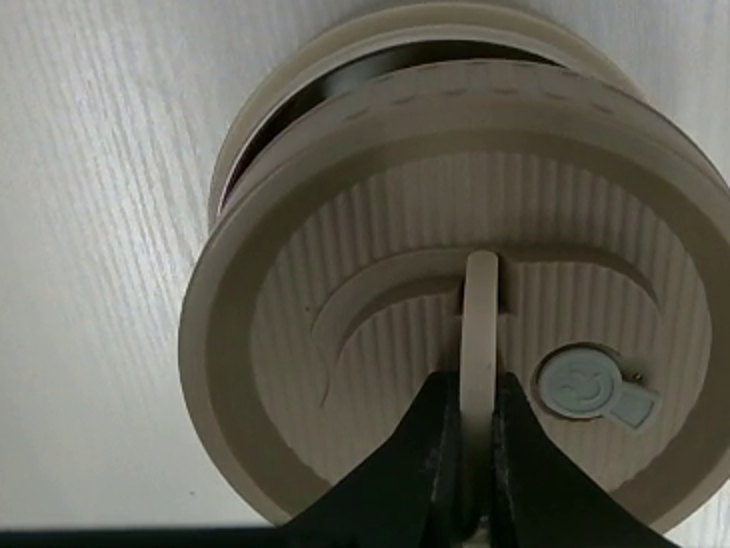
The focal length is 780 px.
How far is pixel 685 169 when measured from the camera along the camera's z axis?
0.406 feet

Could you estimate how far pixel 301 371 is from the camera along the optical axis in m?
0.151

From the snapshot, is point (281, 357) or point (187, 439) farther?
point (187, 439)

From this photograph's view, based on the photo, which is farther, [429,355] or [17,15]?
[17,15]

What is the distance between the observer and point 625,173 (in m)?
0.126

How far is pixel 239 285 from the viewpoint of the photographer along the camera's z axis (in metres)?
0.142

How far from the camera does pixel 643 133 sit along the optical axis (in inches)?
4.81

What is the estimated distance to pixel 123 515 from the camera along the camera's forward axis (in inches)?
11.60

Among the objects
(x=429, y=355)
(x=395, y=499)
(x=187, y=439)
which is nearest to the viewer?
(x=395, y=499)

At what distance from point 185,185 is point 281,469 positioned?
103 millimetres

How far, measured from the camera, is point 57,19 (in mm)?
214

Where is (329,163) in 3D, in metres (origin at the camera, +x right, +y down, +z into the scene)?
(-0.006, -0.018, 0.130)

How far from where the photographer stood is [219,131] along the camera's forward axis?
0.735 feet

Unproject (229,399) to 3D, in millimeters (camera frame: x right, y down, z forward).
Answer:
(-25, 24, 152)

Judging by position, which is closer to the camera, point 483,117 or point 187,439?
point 483,117

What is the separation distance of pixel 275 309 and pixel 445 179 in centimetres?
4.0

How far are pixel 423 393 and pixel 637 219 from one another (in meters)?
0.047

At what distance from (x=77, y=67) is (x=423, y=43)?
10.4 cm

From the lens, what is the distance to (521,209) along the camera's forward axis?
5.14 inches

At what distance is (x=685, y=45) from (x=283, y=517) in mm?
155

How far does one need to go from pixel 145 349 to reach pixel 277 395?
0.118m

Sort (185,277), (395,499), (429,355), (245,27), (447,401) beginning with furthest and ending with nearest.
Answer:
(185,277) > (245,27) > (429,355) > (447,401) > (395,499)

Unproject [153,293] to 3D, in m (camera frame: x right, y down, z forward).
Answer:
(-0.064, 0.006, 0.250)
